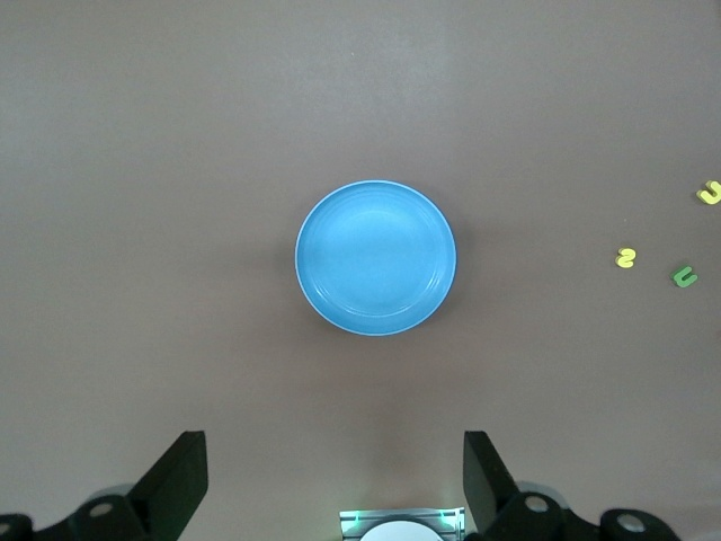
Q: Which is the far one, the spot at pixel [279, 472] or the blue plate @ [377, 257]? Format: JSON
A: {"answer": "spot at pixel [279, 472]"}
Q: Need depth of the spot at pixel [652, 355] from the camera. (Unit: centimetres) Format: JSON
A: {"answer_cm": 58.8}
Q: Tell me the distance from the camera to the spot at pixel [685, 268]. (Unit: centimetres) Format: JSON
A: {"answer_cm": 54.8}
